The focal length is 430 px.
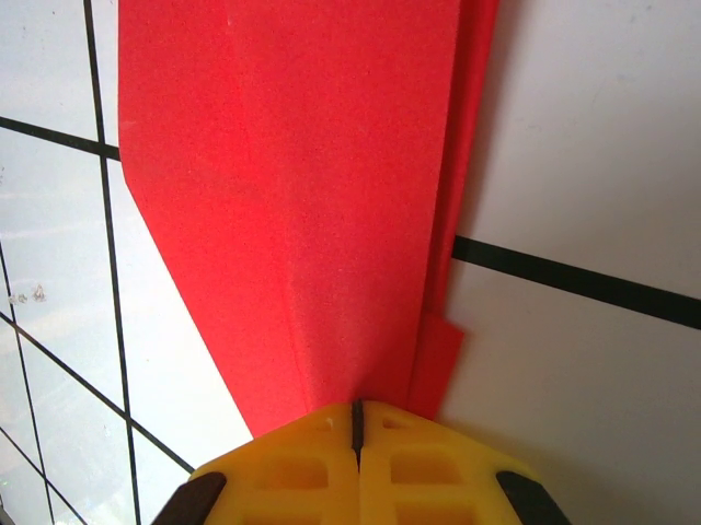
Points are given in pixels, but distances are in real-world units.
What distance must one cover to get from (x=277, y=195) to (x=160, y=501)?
14.3cm

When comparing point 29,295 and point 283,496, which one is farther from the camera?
point 29,295

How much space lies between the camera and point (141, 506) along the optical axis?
0.580ft

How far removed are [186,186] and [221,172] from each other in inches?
0.50

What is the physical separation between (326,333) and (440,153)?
1.65 inches

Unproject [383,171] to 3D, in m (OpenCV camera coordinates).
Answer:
(0.006, -0.016, 0.073)

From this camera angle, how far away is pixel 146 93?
0.346 ft

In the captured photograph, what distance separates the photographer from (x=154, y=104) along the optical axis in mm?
105

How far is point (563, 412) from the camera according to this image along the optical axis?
0.227 ft

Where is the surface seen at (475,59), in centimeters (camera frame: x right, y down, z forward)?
(1.8, -3.0, 6.2)

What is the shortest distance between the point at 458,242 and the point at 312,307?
33 millimetres

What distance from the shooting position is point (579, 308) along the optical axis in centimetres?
6.4

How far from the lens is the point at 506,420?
75mm

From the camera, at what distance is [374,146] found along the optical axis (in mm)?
72

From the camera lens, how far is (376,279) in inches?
3.12

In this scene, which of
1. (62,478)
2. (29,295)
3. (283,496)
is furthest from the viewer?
(62,478)

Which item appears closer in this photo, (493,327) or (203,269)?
(493,327)

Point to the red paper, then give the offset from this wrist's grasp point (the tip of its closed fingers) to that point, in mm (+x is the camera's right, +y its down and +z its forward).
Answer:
(307,186), offset (-10, -49, -12)
